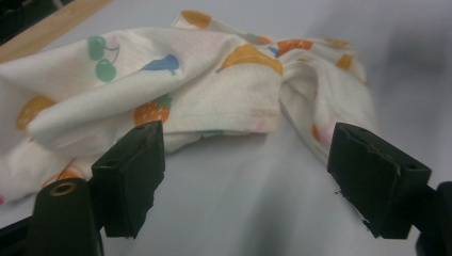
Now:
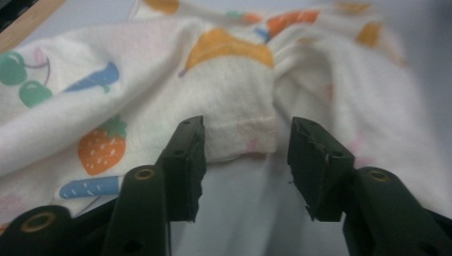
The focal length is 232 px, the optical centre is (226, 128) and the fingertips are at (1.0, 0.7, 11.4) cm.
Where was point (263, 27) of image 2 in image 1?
[274, 47]
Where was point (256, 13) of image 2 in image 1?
[267, 37]
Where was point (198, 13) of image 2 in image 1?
[225, 30]
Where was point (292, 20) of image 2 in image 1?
[295, 45]
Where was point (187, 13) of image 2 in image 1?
[215, 29]
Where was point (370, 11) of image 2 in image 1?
[348, 47]
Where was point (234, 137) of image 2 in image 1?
[249, 118]
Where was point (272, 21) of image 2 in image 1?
[281, 44]
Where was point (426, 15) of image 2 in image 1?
[384, 56]
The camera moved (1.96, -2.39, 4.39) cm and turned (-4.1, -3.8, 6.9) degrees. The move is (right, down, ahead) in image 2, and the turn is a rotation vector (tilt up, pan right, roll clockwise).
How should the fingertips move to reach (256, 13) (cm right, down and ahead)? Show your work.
Same point in image 1: (267, 37)
Lens distortion: small
Corrected for the turn = (267, 37) rotated by (4.1, 3.8, -6.9) degrees = (272, 10)
Disparity in x = 272 - 256 = 16 px
Pixels from centre = 272 - 226 = 46 px
Depth = (focal length * move right - pixels from centre * move ahead) / disparity = (232 * 1.96 - 46 * 4.39) / 16 = (454.72 - 201.94) / 16 = 252.78 / 16 = 15.8 cm
Right of the camera = (x - centre x) * depth / focal length = (256 - 226) * 15.8 / 232 = 2.0 cm
Down from the camera = (y - centre y) * depth / focal length = (13 - 128) * 15.8 / 232 = -7.8 cm
Offset = (right, down, depth) - fingertips = (2.0, -7.8, 15.8) - (1.0, 0.7, 11.4) = (1.0, -8.5, 4.4) cm
Would the fingertips close on that exact spot? no
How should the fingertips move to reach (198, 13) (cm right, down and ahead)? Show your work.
Same point in image 1: (225, 30)
Lens distortion: small
Corrected for the turn = (225, 30) rotated by (4.1, 3.8, -6.9) degrees = (227, 10)
Disparity in x = 227 - 198 = 29 px
Pixels from centre = 227 - 226 = 1 px
Depth = (focal length * move right - pixels from centre * move ahead) / disparity = (232 * 1.96 - 1 * 4.39) / 29 = (454.72 - 4.39) / 29 = 450.33 / 29 = 15.5 cm
Right of the camera = (x - centre x) * depth / focal length = (198 - 226) * 15.5 / 232 = -1.9 cm
Down from the camera = (y - centre y) * depth / focal length = (13 - 128) * 15.5 / 232 = -7.7 cm
Offset = (right, down, depth) - fingertips = (-1.9, -7.7, 15.5) - (1.0, 0.7, 11.4) = (-2.9, -8.4, 4.1) cm
Would the fingertips close on that exact spot? no
